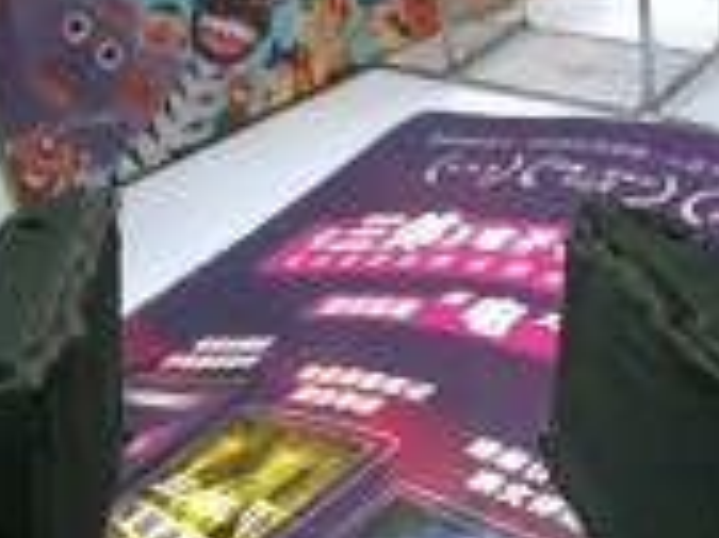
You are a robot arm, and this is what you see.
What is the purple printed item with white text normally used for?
Reading
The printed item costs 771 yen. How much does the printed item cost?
771 yen
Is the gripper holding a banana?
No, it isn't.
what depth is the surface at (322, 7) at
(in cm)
43.0 centimeters
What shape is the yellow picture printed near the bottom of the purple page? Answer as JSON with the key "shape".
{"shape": "rectangle"}
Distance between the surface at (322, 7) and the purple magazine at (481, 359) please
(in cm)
24.1 centimeters
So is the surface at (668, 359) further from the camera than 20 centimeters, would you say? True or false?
false
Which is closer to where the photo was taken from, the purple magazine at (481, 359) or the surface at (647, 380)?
the surface at (647, 380)
